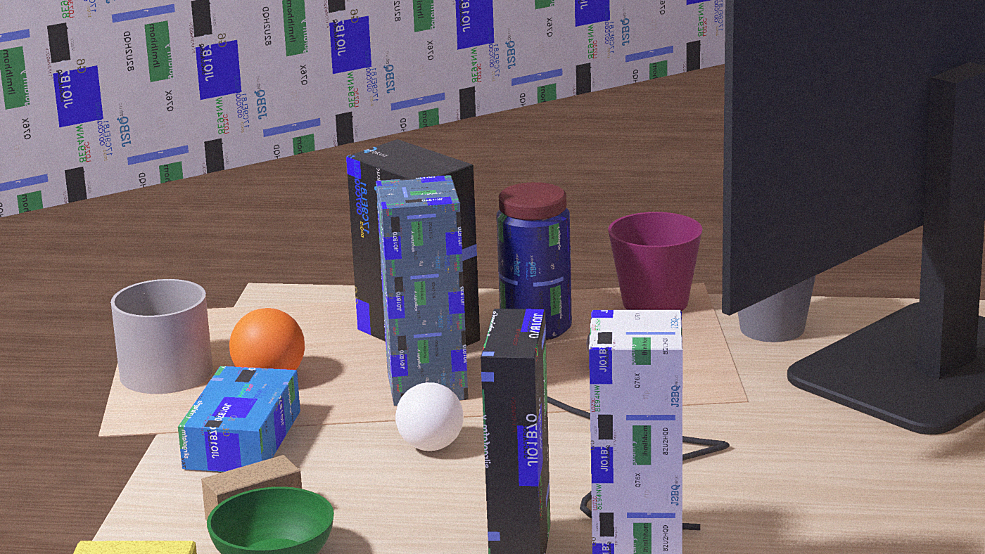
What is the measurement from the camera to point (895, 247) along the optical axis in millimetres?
4125

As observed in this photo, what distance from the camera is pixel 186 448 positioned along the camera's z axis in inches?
67.55

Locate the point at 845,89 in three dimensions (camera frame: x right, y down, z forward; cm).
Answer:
(27.9, -14.8, 164.6)

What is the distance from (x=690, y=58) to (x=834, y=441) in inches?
139.70

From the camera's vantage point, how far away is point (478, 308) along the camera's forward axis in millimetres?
1924

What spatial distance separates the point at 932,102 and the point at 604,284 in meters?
2.288

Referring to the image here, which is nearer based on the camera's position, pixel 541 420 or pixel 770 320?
pixel 541 420

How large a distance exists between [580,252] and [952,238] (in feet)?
7.872

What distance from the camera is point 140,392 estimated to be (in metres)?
1.861

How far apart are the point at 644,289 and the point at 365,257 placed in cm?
26.5

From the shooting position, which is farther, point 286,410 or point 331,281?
point 331,281

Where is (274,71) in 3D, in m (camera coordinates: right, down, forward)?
(-0.487, -0.460, 4.650)

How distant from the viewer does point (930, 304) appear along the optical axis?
1.795m

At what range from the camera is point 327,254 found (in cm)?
419.4

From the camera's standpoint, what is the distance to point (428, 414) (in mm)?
1710

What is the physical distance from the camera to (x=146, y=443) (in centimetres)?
346.2

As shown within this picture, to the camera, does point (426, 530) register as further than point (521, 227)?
No

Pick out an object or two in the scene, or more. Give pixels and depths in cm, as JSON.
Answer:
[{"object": "box", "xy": [516, 432], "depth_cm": 149.9}]
